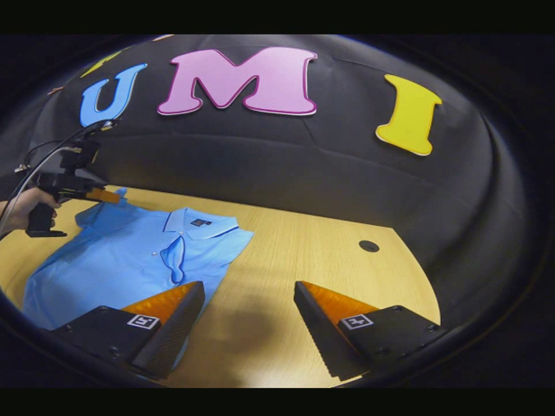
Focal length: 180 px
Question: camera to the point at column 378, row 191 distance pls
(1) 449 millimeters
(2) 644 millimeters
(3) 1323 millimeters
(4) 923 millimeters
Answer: (1) 449 millimeters

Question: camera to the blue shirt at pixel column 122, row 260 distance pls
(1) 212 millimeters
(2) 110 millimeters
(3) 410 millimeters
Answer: (1) 212 millimeters

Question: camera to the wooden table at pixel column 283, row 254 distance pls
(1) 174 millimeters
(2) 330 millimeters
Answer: (2) 330 millimeters

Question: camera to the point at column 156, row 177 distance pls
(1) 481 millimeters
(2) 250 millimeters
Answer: (1) 481 millimeters

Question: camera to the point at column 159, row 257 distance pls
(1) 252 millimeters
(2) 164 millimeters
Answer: (1) 252 millimeters

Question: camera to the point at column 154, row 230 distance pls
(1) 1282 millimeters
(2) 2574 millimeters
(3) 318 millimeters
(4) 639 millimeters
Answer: (3) 318 millimeters

